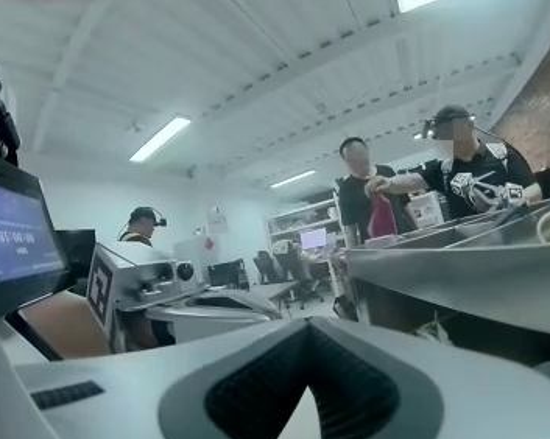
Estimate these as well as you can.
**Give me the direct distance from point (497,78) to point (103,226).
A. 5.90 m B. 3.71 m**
A.

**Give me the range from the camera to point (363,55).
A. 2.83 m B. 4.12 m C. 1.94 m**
C.

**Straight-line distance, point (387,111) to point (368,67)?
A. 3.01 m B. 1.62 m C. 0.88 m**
C.

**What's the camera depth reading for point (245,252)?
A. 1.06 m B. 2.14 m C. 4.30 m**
C.

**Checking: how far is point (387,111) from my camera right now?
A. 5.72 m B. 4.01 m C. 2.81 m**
C.

